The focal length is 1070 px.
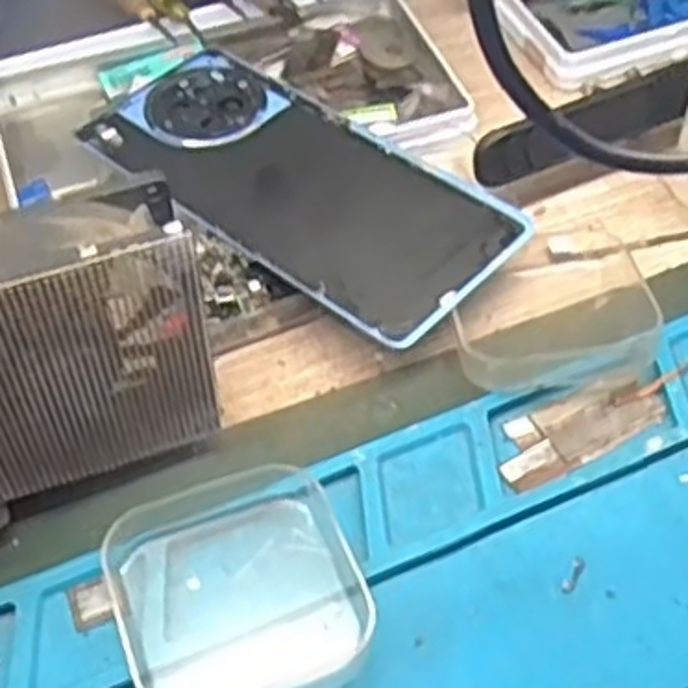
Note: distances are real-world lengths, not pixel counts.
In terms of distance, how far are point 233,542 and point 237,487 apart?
16 millimetres

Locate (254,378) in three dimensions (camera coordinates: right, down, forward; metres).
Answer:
(-0.029, 0.011, 0.346)

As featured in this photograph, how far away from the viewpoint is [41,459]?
0.299m

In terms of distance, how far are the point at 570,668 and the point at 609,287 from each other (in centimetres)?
13.6

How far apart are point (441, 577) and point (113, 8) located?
284 mm

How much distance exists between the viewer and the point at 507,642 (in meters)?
0.283

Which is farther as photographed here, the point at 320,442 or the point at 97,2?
the point at 97,2

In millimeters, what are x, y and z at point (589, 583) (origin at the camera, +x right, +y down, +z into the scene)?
(67, 66, 292)

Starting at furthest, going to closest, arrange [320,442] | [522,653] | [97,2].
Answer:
[97,2] > [320,442] > [522,653]

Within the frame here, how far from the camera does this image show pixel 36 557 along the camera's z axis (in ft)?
0.998

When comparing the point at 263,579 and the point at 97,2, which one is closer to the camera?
the point at 263,579

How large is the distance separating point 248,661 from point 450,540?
66mm

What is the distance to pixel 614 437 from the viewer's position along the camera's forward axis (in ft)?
1.057

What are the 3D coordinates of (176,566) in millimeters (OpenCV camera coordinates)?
(-47, 62, 295)

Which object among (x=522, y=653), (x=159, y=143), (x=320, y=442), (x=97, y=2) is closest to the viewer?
(x=522, y=653)

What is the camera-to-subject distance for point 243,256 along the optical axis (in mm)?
355

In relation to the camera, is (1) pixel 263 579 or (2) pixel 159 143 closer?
(1) pixel 263 579

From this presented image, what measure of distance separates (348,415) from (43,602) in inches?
4.21

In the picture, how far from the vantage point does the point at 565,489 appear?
1.012ft

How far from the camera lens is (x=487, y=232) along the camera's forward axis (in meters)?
0.358

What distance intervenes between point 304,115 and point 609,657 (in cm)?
22.2

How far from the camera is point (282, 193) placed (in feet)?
1.222

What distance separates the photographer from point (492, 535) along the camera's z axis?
11.85 inches
